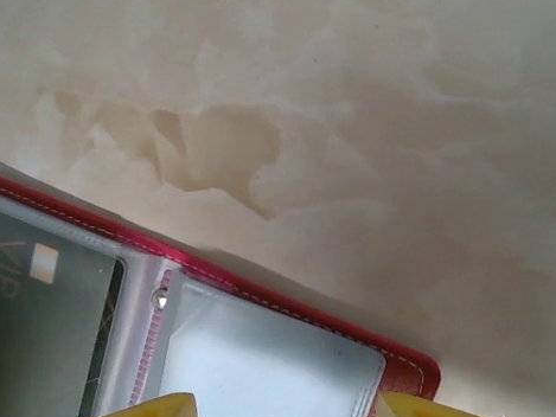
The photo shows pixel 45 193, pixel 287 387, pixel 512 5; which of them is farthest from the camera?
pixel 45 193

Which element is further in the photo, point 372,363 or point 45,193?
point 45,193

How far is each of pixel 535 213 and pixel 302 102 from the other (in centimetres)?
6.2

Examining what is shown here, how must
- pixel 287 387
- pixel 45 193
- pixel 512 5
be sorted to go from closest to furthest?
pixel 512 5
pixel 287 387
pixel 45 193

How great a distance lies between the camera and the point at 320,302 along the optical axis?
124mm

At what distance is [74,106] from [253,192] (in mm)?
65

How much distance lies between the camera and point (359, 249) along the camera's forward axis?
120mm

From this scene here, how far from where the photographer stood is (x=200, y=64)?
0.132m

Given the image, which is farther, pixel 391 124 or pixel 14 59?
pixel 14 59

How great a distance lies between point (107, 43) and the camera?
0.142 m

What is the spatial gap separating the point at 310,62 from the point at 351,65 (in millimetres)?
11

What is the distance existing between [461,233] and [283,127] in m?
0.053

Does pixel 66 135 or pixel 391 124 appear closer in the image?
pixel 391 124

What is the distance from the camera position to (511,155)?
0.108m

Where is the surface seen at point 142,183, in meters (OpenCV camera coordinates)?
(-0.040, -0.007, 0.140)

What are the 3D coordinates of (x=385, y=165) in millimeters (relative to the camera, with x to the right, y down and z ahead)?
(27, -11, 117)

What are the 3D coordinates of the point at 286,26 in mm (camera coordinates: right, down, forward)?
(2, -47, 124)

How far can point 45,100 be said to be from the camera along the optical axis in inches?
5.92

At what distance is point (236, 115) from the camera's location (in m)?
0.129

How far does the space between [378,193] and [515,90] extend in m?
0.039

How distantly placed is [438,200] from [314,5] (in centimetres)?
5.8

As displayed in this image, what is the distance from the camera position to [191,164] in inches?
5.30

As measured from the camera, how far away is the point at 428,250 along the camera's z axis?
11.5cm
